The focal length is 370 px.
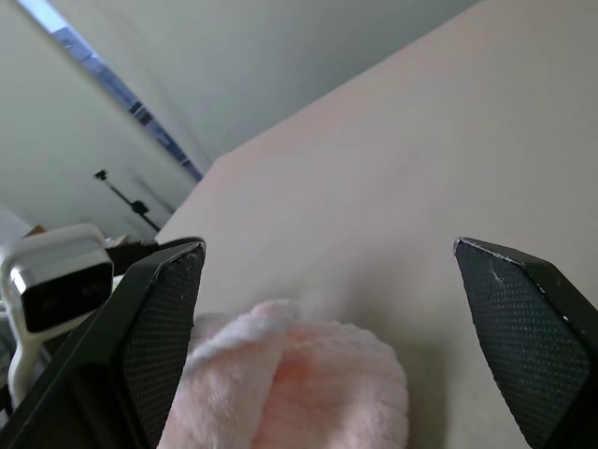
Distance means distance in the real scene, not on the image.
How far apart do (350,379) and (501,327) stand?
0.106 meters

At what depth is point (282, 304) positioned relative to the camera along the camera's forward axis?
20.1 centimetres

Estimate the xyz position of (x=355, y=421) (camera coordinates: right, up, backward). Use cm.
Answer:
(2.6, -8.7, -16.1)

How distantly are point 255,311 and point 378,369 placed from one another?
0.065 meters

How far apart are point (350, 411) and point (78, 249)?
151 millimetres

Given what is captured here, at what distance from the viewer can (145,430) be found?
2.54 inches

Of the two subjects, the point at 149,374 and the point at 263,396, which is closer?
the point at 149,374

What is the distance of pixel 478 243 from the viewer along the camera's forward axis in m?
0.092

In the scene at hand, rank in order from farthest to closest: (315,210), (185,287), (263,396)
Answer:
(315,210) > (263,396) > (185,287)

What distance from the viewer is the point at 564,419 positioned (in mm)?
61

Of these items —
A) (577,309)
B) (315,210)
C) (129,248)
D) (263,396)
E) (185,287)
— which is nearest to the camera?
(577,309)

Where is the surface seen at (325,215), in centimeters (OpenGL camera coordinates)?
(3.0, 0.8, -37.7)

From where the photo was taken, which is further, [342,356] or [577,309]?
[342,356]

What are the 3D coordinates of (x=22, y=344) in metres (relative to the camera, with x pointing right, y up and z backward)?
(-0.138, -0.061, -0.185)

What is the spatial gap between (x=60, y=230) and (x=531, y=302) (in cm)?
20.2

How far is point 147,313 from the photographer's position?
0.065 m

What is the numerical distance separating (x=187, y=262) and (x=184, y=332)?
0.016 meters

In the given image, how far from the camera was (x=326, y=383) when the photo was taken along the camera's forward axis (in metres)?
0.170

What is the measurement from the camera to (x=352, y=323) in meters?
0.243

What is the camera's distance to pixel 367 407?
6.45 inches

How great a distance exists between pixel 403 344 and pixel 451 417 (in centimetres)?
4.7

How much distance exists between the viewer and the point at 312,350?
17.6cm

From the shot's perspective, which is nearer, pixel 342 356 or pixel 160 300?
pixel 160 300
